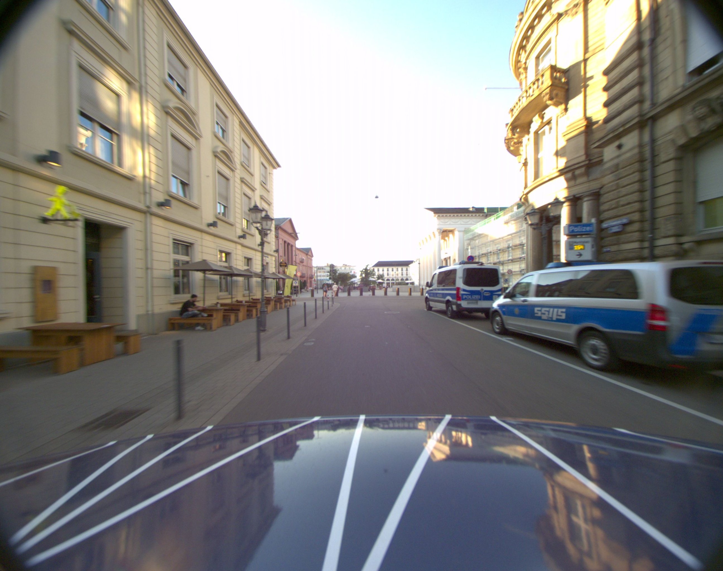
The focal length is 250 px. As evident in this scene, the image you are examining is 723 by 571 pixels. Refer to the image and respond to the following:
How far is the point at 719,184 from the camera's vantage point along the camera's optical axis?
771cm

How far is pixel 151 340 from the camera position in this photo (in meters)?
8.19

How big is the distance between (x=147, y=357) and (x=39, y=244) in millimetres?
3257

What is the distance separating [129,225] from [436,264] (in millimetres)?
64891

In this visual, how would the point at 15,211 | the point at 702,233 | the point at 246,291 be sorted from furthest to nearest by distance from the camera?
the point at 246,291 > the point at 702,233 > the point at 15,211

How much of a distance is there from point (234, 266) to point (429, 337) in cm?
1112

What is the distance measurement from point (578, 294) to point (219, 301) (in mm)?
13180

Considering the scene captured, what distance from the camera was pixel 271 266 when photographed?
64.6 ft

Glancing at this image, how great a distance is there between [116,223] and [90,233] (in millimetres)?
775

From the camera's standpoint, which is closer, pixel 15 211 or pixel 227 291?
pixel 15 211

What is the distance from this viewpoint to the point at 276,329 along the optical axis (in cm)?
1001

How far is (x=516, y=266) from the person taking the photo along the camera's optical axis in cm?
4035

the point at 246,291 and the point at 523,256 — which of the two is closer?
the point at 246,291

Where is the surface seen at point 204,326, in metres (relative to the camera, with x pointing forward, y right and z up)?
(8.83, -5.49, -1.34)

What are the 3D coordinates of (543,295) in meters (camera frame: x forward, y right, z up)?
(5.70, 4.06, -0.15)

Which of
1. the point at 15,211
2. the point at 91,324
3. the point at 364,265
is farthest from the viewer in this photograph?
the point at 364,265

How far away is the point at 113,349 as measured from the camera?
5.79 m

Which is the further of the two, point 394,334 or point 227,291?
point 227,291

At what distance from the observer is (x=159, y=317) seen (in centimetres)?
857

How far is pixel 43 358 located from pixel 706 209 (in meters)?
17.5

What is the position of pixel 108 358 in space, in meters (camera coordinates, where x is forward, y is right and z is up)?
(5.48, -5.49, -1.52)

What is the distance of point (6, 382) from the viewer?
459 cm

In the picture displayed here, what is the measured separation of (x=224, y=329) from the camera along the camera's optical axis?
9926 millimetres
